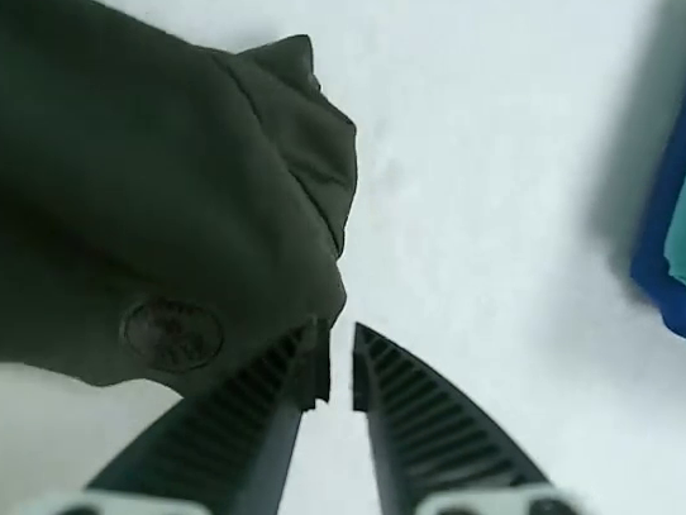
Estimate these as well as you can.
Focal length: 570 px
Prompt: Say the depth of the shirt at (108, 192). Roughly is fine.
Response: 7 inches

Prompt: Checking: how far is pixel (61, 414) from my camera right now? Roughly is fine.
Response: 7 inches

Prompt: Checking: how far is pixel (542, 189) from my camera right now? Roughly is fine.
Response: 8 inches

Prompt: Measure how far the shirt at (108, 192) and pixel (542, 189) are from each other. Roughly is fine.
Response: 6 inches

